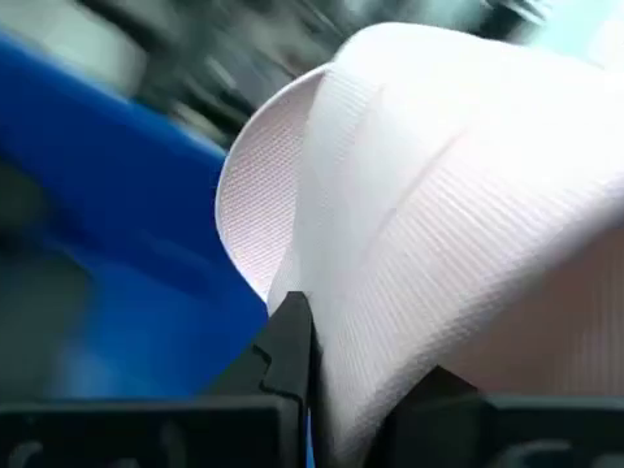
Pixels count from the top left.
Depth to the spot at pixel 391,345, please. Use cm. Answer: roughly 6.8 cm
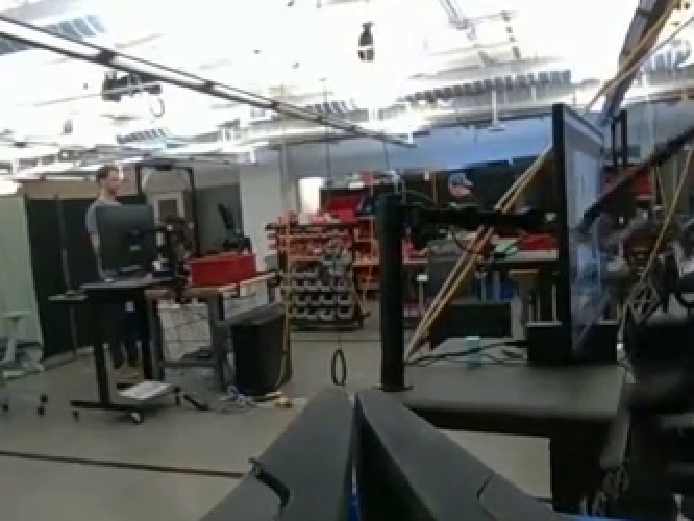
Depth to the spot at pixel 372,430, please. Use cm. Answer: roughly 8.7 cm
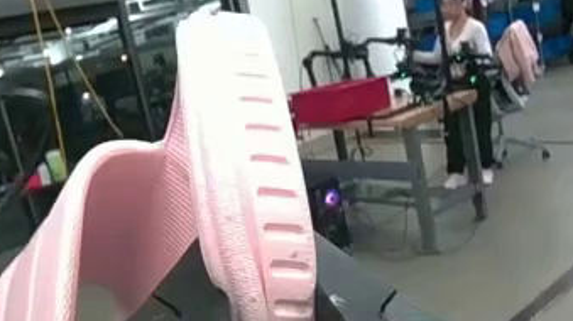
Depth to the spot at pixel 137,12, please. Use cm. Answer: roughly 495.6 cm
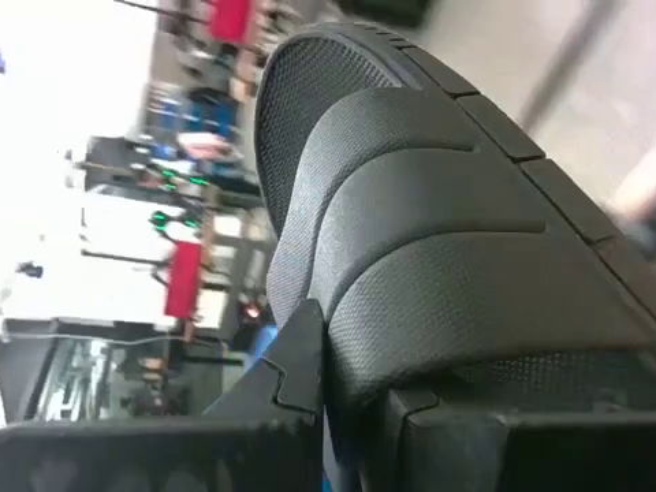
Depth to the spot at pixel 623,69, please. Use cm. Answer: roughly 127.1 cm
